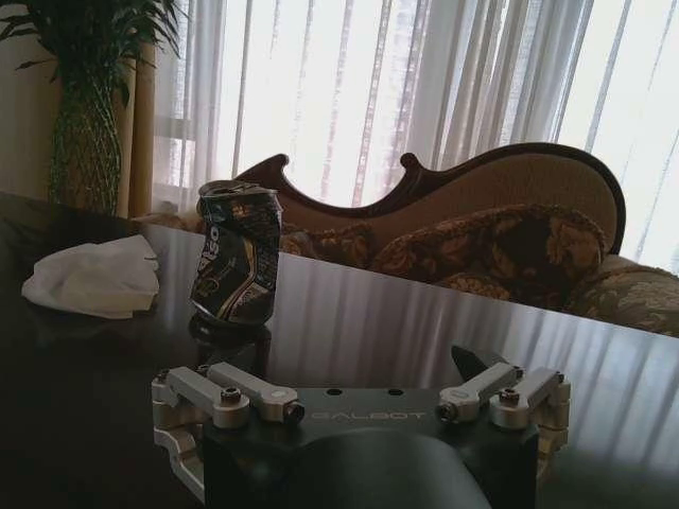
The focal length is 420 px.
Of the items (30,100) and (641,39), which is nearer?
(641,39)

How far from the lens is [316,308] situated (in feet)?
1.174

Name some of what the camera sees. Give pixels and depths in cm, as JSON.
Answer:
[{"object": "can", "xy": [239, 266], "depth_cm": 28.6}, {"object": "larger wad", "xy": [97, 278], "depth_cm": 30.9}]

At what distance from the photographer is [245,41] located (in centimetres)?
233.8

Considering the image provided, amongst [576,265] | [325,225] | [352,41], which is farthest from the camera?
[352,41]

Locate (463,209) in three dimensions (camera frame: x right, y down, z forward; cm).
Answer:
(48.4, -18.1, 157.1)

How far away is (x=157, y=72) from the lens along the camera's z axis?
2.536m

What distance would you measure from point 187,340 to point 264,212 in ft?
0.328

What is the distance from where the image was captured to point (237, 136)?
2456 mm

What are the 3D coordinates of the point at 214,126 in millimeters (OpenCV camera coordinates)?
(-724, -786, 2492)

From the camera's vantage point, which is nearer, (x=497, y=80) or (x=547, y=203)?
(x=547, y=203)

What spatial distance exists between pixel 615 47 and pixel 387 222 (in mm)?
1382

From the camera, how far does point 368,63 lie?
7.174 feet

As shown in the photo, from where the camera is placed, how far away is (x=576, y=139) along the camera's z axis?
2.006 meters

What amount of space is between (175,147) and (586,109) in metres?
2.321

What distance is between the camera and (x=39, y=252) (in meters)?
0.394

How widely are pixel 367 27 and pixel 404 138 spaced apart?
607 millimetres

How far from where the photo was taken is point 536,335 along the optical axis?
1.223 feet
